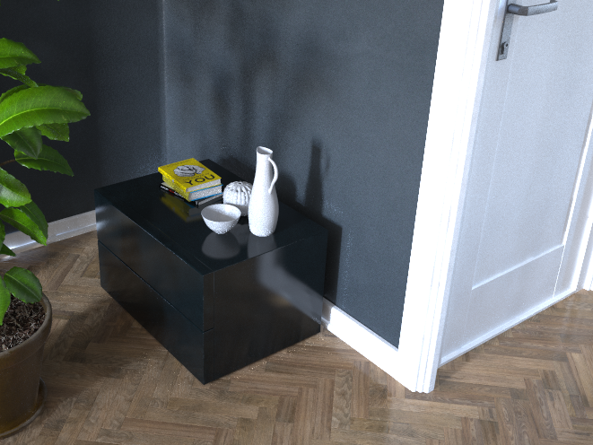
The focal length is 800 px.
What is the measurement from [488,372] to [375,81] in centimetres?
97

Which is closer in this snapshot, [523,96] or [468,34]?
[468,34]

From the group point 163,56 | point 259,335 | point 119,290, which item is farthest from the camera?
point 163,56

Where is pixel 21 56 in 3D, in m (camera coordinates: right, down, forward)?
(-0.60, -0.36, 1.71)

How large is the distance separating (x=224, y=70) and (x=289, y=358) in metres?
1.02

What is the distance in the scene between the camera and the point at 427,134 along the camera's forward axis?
81.0 inches

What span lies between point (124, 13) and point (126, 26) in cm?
5

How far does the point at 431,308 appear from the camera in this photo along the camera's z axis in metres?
2.24

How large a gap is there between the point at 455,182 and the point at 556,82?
53 cm

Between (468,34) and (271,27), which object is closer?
(468,34)

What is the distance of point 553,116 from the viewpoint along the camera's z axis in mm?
2393

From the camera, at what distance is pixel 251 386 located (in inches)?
93.0

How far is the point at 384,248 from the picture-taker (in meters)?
2.36

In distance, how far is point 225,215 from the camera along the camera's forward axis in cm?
241

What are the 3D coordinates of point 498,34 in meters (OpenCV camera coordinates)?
(0.52, -0.48, 2.04)

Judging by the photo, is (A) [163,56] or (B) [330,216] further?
(A) [163,56]

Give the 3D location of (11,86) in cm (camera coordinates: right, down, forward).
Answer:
(-99, -47, 270)

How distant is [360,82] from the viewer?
2251 mm

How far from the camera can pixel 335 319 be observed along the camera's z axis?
8.55 feet

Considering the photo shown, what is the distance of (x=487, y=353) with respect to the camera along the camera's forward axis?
8.42ft

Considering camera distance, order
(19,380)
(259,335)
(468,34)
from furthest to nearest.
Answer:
(259,335) > (19,380) > (468,34)

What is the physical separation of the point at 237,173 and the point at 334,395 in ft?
3.02

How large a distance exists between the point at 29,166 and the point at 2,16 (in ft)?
2.84
